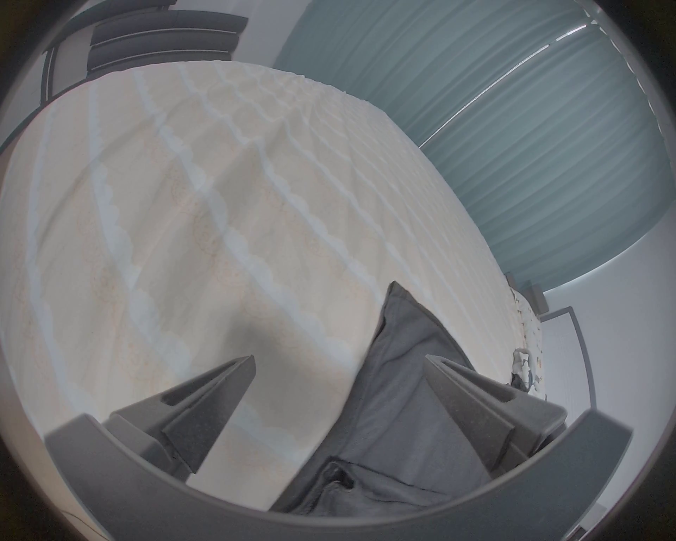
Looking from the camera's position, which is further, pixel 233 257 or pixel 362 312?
pixel 362 312

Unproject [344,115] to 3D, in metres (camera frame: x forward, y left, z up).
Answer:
(0.405, -0.020, 0.424)

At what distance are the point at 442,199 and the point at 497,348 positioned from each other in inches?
20.99

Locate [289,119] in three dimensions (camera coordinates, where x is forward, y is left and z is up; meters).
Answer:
(0.222, 0.072, 0.229)

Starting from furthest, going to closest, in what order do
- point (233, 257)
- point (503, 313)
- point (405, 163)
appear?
point (503, 313) → point (405, 163) → point (233, 257)

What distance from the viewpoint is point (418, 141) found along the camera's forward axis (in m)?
1.123

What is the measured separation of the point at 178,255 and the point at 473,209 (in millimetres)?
1680

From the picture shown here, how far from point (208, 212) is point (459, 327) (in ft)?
1.242

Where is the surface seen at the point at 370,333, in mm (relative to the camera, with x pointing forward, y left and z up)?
(165, -31, -59)

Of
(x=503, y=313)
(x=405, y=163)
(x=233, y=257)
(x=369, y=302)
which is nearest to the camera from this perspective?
(x=233, y=257)

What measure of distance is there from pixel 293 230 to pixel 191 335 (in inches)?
4.58

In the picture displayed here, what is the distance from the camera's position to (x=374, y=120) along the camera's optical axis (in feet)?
1.885

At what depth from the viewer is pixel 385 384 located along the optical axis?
147mm

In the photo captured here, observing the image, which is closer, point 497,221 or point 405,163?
point 405,163

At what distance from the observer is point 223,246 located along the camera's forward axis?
118 mm

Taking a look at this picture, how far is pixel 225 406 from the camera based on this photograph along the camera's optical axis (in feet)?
0.198

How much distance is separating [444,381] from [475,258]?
2.191 ft

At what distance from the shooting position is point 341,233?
0.642 feet

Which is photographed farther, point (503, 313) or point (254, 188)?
point (503, 313)

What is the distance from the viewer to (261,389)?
9.9cm

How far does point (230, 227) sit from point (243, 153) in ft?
0.260

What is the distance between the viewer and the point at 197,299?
0.312 feet

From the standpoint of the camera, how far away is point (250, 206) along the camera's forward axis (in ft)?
0.470
